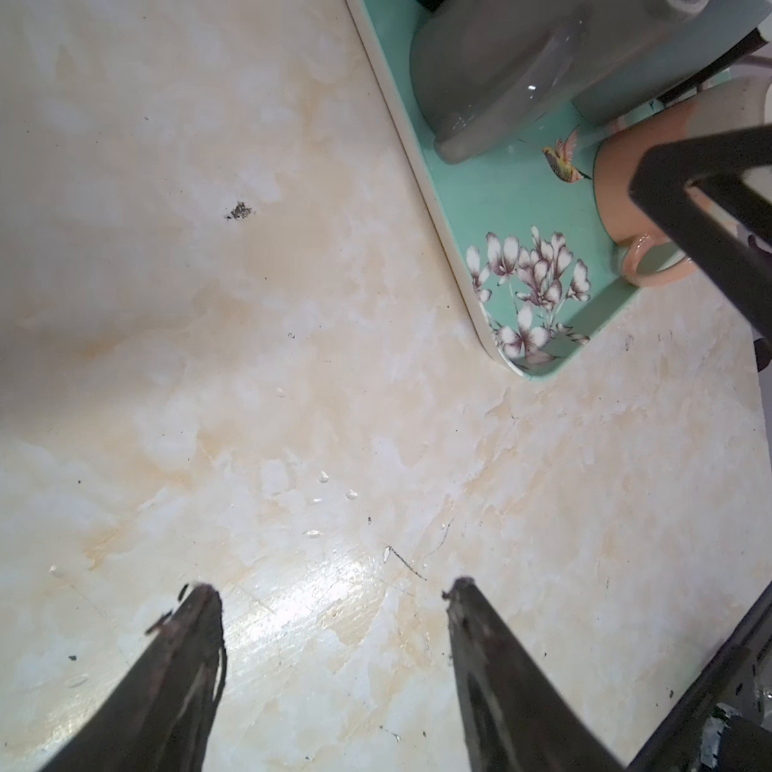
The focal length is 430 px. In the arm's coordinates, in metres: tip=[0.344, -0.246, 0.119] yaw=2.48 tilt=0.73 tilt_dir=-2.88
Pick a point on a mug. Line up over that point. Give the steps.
Mug: pixel (745, 103)
Going straight down, the gripper lands at: (208, 516)
Gap right in the image ≈ 0.297 m
Gap up in the image ≈ 0.216 m
Image right, in the arm's axes = (cos(yaw), sin(yaw)) = (cos(2.48), sin(2.48)) = (-0.789, 0.614)
Image up, in the arm's axes = (-sin(yaw), cos(yaw)) = (-0.614, -0.789)
Move = gap right · image right + gap up · image up = 0.297 · (-0.789, 0.614) + 0.216 · (-0.614, -0.789) = (-0.367, 0.012) m
Target = tip + move = (0.344, -0.246) + (-0.367, 0.012) = (-0.023, -0.234) m
Length of the move = √((-0.367)² + 0.012²) = 0.367 m
Lined up before moving (within 0.02 m)? 0.367 ≥ 0.02, so no
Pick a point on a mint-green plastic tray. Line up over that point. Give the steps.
Mint-green plastic tray: pixel (500, 194)
Going straight down, the gripper lands at: (208, 516)
Gap right in the image ≈ 0.185 m
Gap up in the image ≈ 0.174 m
Image right, in the arm's axes = (cos(yaw), sin(yaw)) = (cos(2.48), sin(2.48)) = (-0.789, 0.614)
Image up, in the arm's axes = (-sin(yaw), cos(yaw)) = (-0.614, -0.789)
Move = gap right · image right + gap up · image up = 0.185 · (-0.789, 0.614) + 0.174 · (-0.614, -0.789) = (-0.253, -0.024) m
Target = tip + move = (0.344, -0.246) + (-0.253, -0.024) = (0.091, -0.270) m
Length of the move = √((-0.253)² + (-0.024)²) = 0.254 m
Lined up before moving (within 0.02 m)? 0.254 ≥ 0.02, so no
